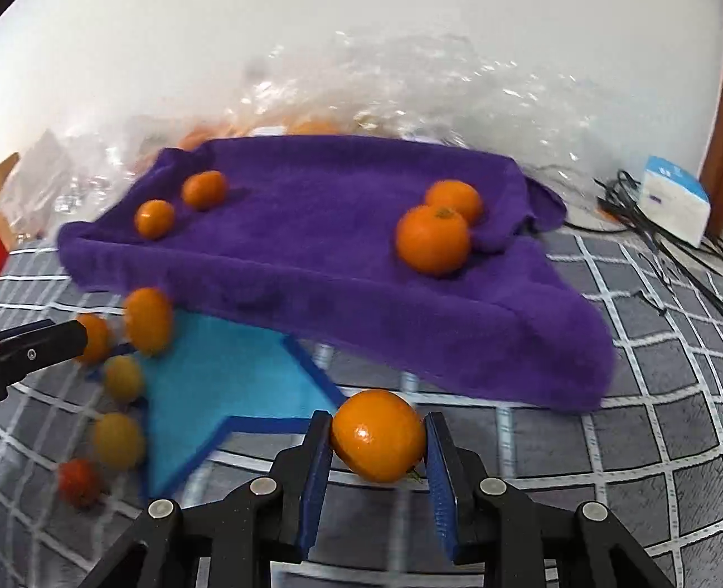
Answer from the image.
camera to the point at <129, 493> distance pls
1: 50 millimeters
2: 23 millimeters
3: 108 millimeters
3: 108 millimeters
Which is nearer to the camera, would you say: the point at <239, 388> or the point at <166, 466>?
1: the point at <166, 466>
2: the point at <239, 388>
1: the point at <166, 466>
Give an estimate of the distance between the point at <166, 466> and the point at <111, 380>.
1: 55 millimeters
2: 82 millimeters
1: 55 millimeters
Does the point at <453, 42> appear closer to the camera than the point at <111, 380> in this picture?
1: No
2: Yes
1: No
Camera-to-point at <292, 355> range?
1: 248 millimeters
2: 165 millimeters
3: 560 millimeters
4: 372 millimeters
2: 165 millimeters
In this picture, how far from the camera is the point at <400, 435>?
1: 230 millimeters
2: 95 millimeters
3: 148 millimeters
2: 95 millimeters
